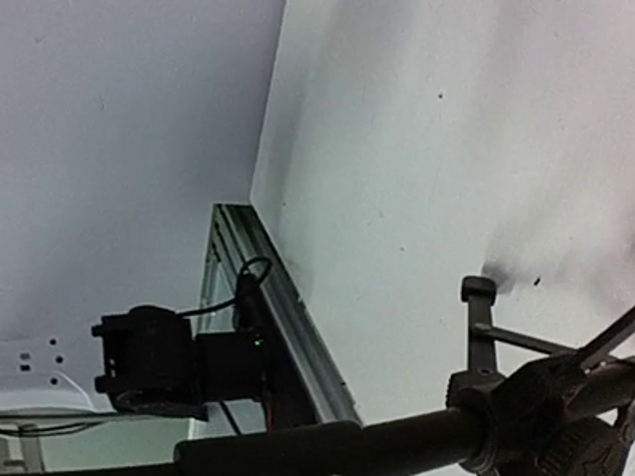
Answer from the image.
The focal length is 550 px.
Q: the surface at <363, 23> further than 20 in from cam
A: No.
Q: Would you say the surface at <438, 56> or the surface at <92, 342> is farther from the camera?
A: The surface at <92, 342>.
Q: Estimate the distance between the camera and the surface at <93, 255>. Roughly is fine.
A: Approx. 23 in.
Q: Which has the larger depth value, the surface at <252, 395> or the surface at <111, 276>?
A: The surface at <111, 276>.
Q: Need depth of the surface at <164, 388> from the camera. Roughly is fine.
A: Approx. 16 in.
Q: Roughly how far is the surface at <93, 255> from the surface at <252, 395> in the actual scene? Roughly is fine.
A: Approx. 10 in.
